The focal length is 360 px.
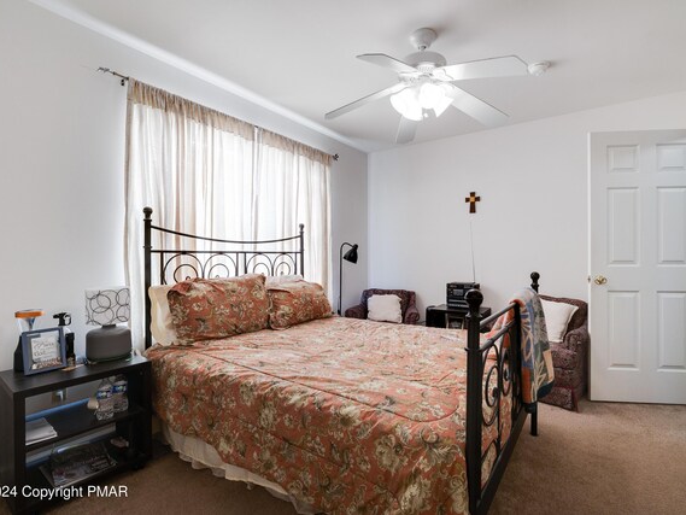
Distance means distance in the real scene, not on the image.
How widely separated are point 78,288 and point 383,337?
1945mm

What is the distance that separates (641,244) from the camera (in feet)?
9.47

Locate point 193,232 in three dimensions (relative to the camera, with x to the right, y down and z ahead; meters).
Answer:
(-1.15, -0.20, 2.87)

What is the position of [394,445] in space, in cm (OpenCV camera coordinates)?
(18, 63, 121)

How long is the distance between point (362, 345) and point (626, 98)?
10.7 ft

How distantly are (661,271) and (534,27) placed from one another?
7.17 ft

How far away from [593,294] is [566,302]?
16.8 inches

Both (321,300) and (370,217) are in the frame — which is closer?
(321,300)

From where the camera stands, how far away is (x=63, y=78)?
88.4 inches

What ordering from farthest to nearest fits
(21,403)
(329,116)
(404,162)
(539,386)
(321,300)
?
1. (404,162)
2. (321,300)
3. (329,116)
4. (539,386)
5. (21,403)

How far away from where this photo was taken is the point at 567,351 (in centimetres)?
284

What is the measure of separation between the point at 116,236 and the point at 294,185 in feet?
5.84

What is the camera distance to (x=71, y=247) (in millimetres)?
2262

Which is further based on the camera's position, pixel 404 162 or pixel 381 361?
pixel 404 162

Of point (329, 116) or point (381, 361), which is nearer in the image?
point (381, 361)

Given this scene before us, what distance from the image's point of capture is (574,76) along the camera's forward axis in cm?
280

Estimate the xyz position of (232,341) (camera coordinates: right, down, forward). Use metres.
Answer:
(-0.71, 0.54, 2.37)

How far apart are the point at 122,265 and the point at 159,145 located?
2.93ft

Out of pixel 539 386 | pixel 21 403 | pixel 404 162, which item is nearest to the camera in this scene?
pixel 21 403

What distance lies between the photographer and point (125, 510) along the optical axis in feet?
5.84

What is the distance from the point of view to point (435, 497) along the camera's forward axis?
1.11 m

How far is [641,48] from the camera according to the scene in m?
2.39

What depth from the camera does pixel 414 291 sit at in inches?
181
